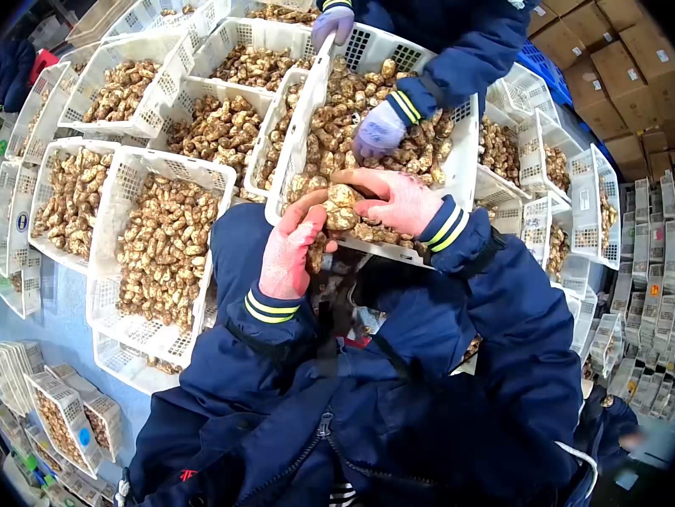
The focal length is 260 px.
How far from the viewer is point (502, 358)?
26.6 centimetres

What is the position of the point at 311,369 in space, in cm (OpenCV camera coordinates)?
(-3.8, 17.3, 35.9)

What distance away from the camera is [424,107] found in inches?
15.10

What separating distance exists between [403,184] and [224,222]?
0.28 m

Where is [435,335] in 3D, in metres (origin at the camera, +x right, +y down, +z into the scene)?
(0.187, 0.156, 0.454)

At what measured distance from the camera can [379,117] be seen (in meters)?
0.43

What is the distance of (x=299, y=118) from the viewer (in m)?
0.38

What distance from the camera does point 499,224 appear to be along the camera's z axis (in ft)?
3.15

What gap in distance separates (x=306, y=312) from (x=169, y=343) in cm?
39.0

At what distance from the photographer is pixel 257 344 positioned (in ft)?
0.92

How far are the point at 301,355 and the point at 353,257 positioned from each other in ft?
1.74

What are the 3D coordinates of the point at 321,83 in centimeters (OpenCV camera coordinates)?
(-2.9, -32.7, 42.2)

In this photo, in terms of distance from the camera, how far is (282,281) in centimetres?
28.6

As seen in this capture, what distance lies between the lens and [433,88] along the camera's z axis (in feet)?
1.19

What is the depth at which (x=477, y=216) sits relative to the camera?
254mm

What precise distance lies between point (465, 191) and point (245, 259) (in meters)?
0.41

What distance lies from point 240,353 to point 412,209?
0.25 m

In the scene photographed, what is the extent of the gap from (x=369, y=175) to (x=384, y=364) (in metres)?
0.28
